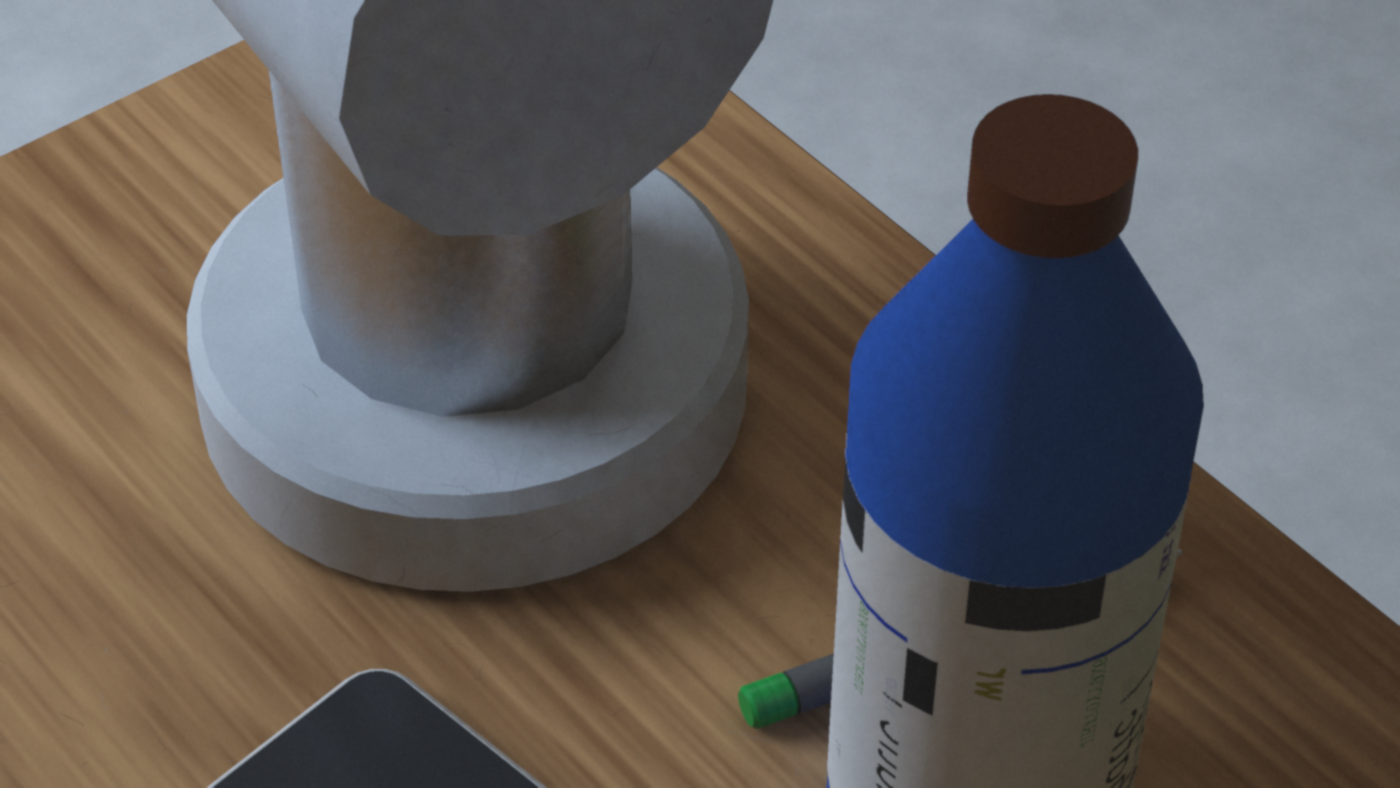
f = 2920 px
distance the bottle seen at [1014, 481] to pixel [744, 11]: 5.7 inches
distance camera to the bottle seen at [1014, 481]: 21.5 inches
pixel [834, 419] depth value: 29.9 inches
pixel [859, 345] observed depth: 22.7 inches
pixel [37, 374] distance to camera: 30.3 inches
pixel [706, 371] z distance from camera: 28.4 inches
pixel [705, 232] observed depth: 29.8 inches
